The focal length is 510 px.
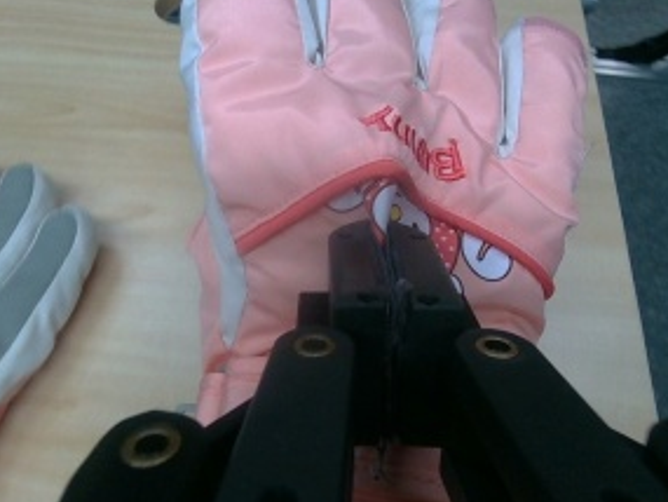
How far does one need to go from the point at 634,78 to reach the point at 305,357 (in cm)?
133.5

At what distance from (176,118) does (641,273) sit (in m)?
0.901

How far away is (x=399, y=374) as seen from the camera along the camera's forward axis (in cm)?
8.1

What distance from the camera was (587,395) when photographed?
202 mm

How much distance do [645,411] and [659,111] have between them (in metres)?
1.128

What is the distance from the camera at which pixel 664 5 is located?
1263mm

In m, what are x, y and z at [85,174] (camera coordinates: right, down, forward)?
(-0.129, -0.040, 0.261)

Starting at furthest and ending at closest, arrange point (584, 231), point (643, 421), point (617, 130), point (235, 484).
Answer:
point (617, 130), point (584, 231), point (643, 421), point (235, 484)

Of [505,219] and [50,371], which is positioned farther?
[50,371]

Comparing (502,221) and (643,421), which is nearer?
(502,221)

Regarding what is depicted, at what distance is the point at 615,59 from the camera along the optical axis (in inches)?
46.06

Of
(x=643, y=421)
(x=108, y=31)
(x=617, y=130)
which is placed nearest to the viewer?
(x=643, y=421)

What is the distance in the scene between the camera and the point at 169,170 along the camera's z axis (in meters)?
0.262

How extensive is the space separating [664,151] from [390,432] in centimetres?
118.9

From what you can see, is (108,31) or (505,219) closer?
(505,219)

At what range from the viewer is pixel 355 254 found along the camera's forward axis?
97mm

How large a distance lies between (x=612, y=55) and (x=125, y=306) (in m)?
1.275

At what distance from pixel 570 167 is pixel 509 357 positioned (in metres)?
0.106

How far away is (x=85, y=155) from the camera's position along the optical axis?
268 millimetres

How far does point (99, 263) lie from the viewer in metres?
0.235

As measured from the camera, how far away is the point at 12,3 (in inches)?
13.25

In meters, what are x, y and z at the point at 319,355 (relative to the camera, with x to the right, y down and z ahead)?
(-0.002, 0.015, 0.071)

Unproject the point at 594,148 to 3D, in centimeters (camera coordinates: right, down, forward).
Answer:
(13.4, -5.3, 26.3)
